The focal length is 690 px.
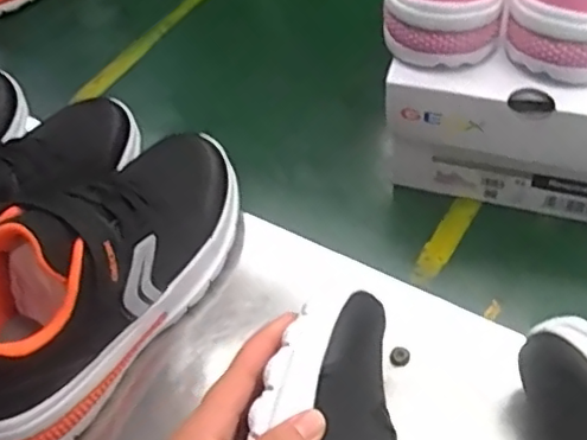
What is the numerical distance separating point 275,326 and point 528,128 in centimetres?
21.9

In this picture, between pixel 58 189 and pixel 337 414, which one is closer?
pixel 337 414

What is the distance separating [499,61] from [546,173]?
8.6cm

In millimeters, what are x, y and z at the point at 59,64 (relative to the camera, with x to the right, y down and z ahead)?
(-263, -176, 800)

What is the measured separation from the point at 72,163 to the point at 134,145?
0.062m

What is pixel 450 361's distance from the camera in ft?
1.443

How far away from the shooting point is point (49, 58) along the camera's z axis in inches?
30.96

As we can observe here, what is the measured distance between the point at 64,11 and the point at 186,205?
41.0 centimetres

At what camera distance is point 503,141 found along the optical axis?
0.453 metres

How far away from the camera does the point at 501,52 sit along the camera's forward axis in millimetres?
452

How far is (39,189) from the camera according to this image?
43.4 centimetres

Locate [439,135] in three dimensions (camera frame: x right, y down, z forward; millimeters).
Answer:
(101, -58, 469)

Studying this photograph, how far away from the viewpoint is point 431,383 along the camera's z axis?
1.436ft

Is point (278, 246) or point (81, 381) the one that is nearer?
point (81, 381)

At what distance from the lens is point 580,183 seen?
1.526 ft

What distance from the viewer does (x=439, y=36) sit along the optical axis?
423 millimetres

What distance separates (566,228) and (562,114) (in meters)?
0.115

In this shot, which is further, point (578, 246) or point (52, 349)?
point (578, 246)

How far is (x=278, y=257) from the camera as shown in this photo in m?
0.499

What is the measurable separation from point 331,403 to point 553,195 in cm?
25.5

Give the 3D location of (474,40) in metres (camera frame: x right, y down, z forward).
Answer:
(0.115, -0.114, 0.427)

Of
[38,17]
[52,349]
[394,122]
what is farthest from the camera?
[38,17]

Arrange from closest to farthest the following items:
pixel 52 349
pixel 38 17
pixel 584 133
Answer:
pixel 52 349, pixel 584 133, pixel 38 17
